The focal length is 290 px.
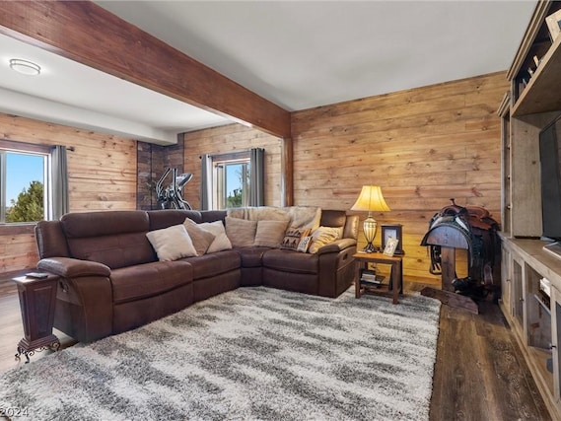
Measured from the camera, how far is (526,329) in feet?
6.19

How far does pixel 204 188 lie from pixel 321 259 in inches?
134

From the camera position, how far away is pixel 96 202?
5.39 metres

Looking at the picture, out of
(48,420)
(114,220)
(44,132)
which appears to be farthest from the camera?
(44,132)

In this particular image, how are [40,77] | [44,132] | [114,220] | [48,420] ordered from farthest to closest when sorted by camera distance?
[44,132]
[40,77]
[114,220]
[48,420]

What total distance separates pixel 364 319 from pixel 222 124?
444 centimetres

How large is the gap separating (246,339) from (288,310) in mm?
664

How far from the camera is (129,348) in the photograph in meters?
2.04

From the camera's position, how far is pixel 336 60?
3106 mm

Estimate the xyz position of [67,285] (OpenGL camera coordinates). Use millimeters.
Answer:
(-1523, -536, -2092)

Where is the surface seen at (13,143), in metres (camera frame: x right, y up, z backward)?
(-4.00, 1.00, -4.39)

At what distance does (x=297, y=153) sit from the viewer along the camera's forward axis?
4771 mm

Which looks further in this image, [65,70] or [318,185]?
[318,185]

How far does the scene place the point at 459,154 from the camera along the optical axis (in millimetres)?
3526

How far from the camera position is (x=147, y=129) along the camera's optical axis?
5640mm

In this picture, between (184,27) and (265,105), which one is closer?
(184,27)

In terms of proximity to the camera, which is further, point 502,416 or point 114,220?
point 114,220

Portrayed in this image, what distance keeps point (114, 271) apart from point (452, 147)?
3903 millimetres

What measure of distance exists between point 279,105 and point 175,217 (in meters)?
2.34

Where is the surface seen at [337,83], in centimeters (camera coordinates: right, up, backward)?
(73, 161, -368)

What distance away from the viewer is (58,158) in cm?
474

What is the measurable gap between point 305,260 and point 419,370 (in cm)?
160

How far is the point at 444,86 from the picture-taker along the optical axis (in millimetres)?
3615
